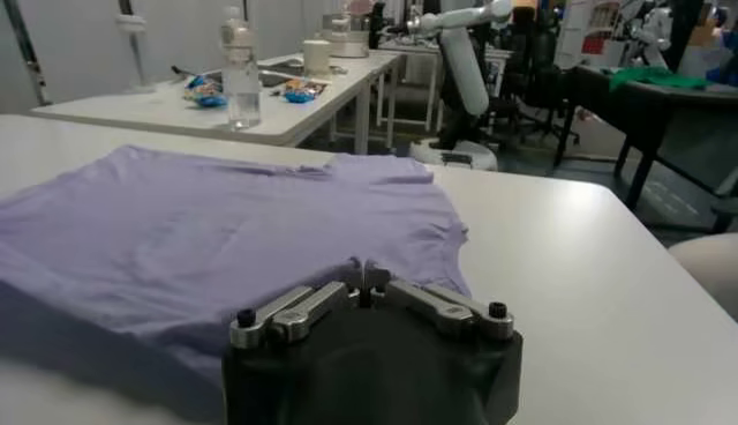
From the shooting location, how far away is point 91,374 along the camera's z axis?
259mm

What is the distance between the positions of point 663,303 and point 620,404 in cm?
14.8

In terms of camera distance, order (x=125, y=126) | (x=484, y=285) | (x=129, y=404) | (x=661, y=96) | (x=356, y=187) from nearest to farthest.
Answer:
(x=129, y=404) < (x=484, y=285) < (x=356, y=187) < (x=125, y=126) < (x=661, y=96)

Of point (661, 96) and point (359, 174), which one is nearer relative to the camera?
point (359, 174)

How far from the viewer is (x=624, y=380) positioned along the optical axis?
26.6cm

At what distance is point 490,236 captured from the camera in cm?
45.2

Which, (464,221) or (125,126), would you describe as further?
(125,126)

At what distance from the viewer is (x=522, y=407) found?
24.6 centimetres

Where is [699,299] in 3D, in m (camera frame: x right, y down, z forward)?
(0.306, 0.080, 0.352)

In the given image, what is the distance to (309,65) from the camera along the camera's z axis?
4.318 ft

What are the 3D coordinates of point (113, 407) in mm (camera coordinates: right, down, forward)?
(-164, 122, 236)

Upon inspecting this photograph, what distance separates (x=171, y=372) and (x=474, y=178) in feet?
1.650

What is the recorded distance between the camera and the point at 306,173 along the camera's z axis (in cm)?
56.2

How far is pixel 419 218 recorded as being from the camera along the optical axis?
0.462 metres

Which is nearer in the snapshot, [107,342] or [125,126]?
[107,342]

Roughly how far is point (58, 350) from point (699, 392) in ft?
1.507

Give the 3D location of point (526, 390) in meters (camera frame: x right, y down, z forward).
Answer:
(0.105, 0.121, 0.257)

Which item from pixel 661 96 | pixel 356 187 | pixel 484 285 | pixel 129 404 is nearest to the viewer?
pixel 129 404

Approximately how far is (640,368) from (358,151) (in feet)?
5.583

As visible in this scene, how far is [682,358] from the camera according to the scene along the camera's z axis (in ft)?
0.940

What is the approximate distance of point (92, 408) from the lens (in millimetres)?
236

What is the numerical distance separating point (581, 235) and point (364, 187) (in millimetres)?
286

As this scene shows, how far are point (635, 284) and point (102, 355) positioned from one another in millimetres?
469
